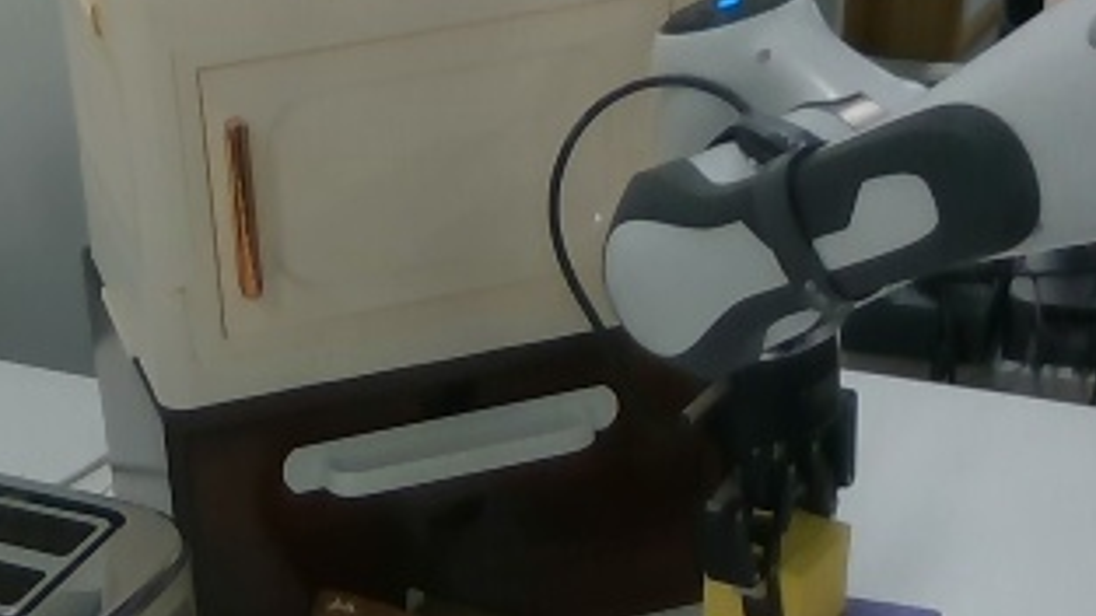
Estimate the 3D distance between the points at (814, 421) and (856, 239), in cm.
28.5
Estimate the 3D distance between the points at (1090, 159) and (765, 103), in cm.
26.2
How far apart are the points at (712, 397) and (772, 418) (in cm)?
3.5
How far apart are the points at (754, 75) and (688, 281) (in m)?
0.14
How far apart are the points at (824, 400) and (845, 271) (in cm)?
26.8
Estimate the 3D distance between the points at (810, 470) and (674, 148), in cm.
22.4
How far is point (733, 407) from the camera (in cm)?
113.3
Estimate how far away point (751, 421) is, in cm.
113.2
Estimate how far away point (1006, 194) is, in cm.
79.3
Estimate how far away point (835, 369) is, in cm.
112.8
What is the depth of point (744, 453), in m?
1.15
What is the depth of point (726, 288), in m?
0.93
